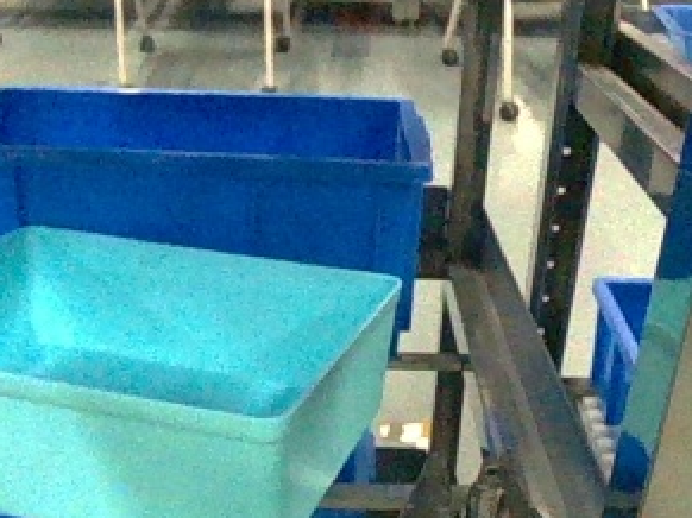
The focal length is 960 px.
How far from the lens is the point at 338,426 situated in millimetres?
587

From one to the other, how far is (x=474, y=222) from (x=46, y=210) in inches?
15.68

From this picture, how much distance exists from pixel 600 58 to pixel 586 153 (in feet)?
0.352

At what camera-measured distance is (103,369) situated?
76.7 cm

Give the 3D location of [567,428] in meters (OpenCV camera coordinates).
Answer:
(0.146, 0.112, 0.621)

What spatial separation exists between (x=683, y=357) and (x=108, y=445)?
33.6 centimetres

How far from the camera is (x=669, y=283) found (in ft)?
1.044

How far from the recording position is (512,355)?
0.746m

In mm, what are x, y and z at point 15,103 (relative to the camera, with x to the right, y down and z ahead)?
(-377, -179, 1107)

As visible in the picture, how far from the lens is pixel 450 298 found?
0.922m

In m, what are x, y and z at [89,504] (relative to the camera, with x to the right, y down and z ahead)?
(-0.147, 0.142, 0.554)

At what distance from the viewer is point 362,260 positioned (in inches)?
32.07

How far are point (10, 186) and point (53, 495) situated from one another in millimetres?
319

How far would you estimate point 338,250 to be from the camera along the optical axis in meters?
0.810

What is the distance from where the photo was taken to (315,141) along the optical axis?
1.110 metres

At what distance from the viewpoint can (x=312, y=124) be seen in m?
1.107
